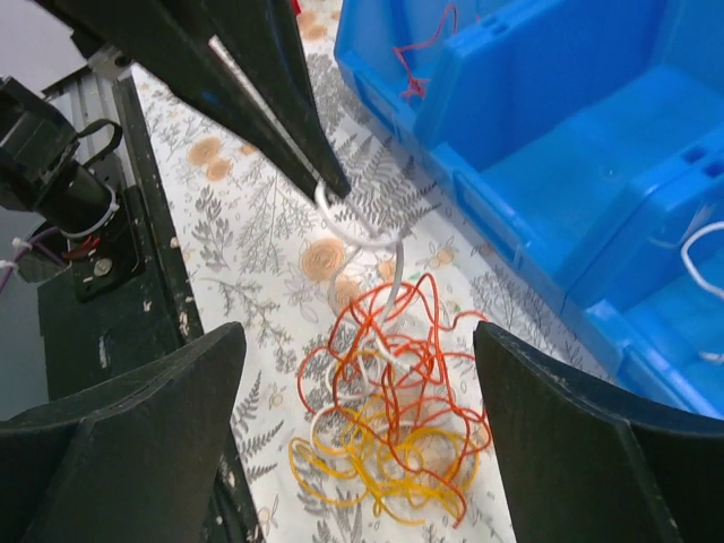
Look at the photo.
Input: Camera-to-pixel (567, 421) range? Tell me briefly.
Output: In camera coordinates, pixel (567, 421) has a depth of 83 millimeters.
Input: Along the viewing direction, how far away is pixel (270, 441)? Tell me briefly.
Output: Along the camera's viewing axis, pixel (270, 441) is 302 millimeters out.
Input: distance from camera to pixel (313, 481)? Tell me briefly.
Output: Pixel (313, 481) has a depth from the camera of 282 millimeters.
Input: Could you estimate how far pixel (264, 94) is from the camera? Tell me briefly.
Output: The photo places pixel (264, 94) at a depth of 124 millimeters.
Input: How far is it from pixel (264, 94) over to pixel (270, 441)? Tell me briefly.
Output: The estimated distance from pixel (270, 441) to pixel (264, 94) is 245 millimeters.
